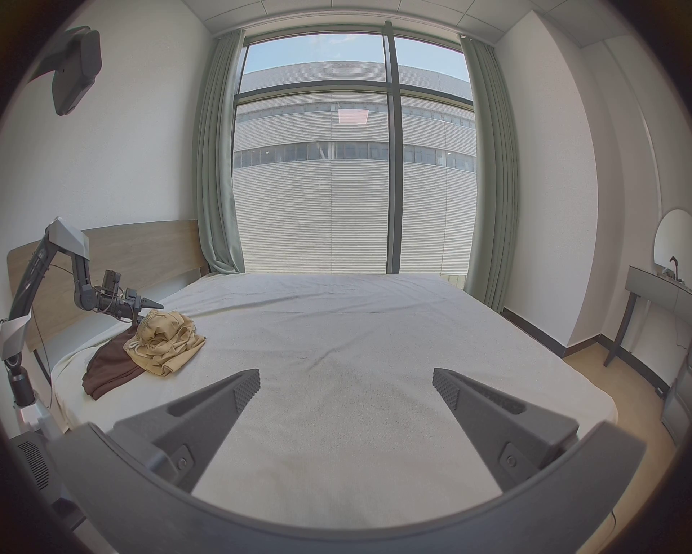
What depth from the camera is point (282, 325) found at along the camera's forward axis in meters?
0.70

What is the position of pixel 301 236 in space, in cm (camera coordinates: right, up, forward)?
(-37.7, 34.4, 152.8)

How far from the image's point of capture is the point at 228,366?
461 millimetres

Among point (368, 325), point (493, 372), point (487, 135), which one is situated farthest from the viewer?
point (487, 135)

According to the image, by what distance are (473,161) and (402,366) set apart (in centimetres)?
180.7

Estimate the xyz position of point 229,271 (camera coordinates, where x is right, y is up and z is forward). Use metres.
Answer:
(-0.991, 0.053, 1.426)

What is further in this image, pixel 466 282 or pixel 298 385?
pixel 466 282

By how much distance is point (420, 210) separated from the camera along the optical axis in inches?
55.88

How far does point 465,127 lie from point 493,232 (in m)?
1.00

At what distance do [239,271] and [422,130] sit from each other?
1993 mm

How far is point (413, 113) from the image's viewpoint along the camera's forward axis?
48.01 inches

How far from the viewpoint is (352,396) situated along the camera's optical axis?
39.1 cm

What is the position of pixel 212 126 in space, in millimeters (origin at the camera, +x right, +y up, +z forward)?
(-1100, 1238, 1051)

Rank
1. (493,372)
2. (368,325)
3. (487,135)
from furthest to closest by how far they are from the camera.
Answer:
(487,135)
(368,325)
(493,372)

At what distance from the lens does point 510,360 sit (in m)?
0.44

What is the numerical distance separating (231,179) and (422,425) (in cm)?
185.1

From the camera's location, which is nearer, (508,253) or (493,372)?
(493,372)

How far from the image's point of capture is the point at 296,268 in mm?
1600

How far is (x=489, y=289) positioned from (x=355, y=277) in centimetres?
123.6

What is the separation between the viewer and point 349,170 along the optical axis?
1.41 metres

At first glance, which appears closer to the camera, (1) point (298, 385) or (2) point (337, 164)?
(1) point (298, 385)

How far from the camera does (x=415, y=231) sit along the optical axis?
1.46 m

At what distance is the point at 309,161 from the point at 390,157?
0.66m
